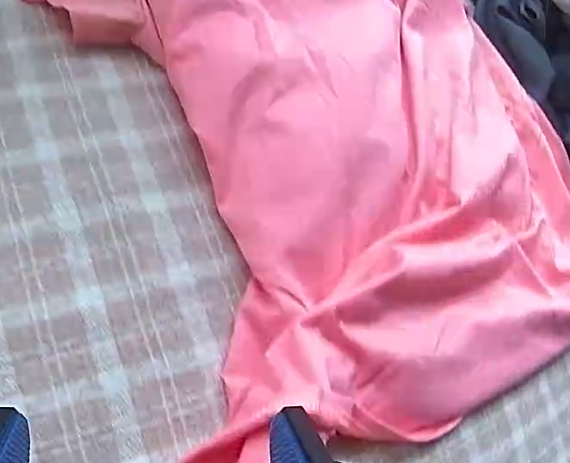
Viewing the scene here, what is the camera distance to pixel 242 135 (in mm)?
291

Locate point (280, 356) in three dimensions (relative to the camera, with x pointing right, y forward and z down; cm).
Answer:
(-0.1, 24.5, 5.8)

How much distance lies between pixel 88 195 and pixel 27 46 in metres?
0.10

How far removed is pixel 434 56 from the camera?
433 mm

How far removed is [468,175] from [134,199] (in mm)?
250

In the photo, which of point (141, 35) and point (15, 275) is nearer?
point (15, 275)

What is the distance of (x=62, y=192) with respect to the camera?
0.768 ft

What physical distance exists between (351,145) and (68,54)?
179mm

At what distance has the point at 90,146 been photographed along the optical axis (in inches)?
9.91

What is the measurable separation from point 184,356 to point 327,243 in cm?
10.3

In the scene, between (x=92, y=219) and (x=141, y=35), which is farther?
(x=141, y=35)

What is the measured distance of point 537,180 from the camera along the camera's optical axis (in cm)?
42.9

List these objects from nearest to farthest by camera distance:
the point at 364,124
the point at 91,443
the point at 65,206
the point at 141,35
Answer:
the point at 91,443, the point at 65,206, the point at 141,35, the point at 364,124

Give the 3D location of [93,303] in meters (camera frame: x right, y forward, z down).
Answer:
(-0.084, 0.219, 0.031)

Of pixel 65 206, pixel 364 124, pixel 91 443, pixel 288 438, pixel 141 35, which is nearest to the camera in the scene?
pixel 288 438

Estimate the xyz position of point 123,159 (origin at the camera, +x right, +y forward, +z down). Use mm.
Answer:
(-80, 257, -37)

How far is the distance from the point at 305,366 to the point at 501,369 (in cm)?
15.1

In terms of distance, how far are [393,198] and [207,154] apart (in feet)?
0.41

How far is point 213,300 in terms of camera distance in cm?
24.7

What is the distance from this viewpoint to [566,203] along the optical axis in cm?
43.5

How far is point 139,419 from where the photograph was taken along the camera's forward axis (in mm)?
207

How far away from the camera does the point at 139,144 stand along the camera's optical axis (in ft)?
0.87
